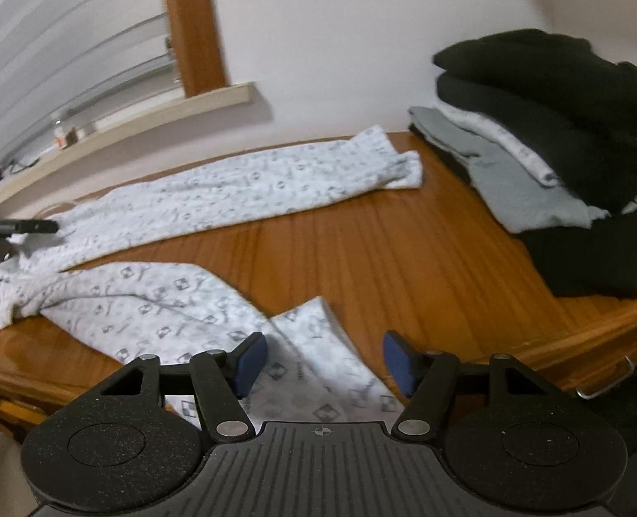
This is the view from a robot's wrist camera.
pixel of the wooden table: [380, 245]
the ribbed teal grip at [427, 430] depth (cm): Not in the image.
